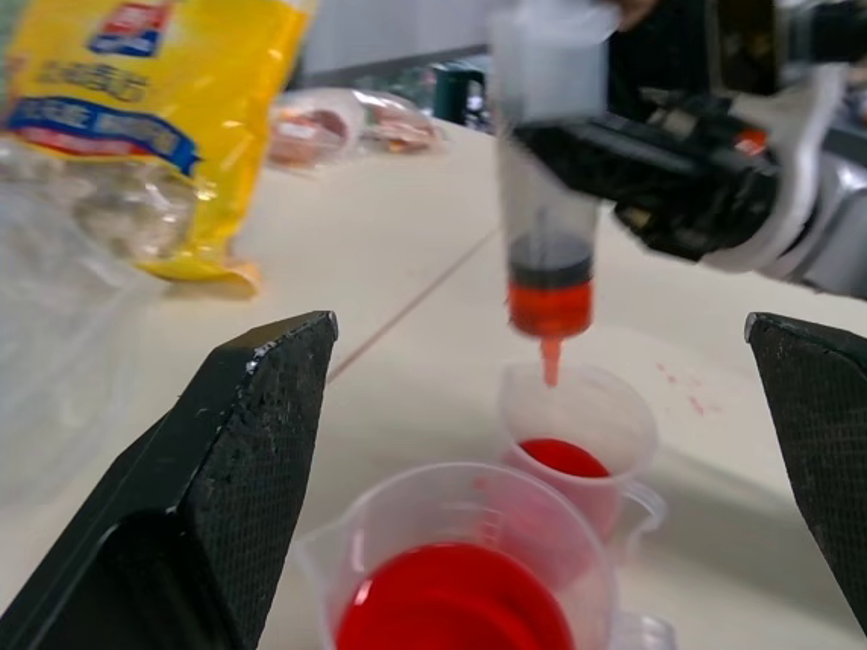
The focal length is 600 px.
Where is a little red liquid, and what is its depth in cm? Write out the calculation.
Position in the image: (440, 596)
Endpoints: (355, 596), (552, 596)
Size in pixels = 552 − 355 = 197 px
Actual size ≈ 7.1 cm
Distance from the camera = focal length × actual size ÷ size in pixels = 600 × 7.1 ÷ 197 = 21.6 cm
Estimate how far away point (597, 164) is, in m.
0.202
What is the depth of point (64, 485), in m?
0.296
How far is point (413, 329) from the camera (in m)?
0.440
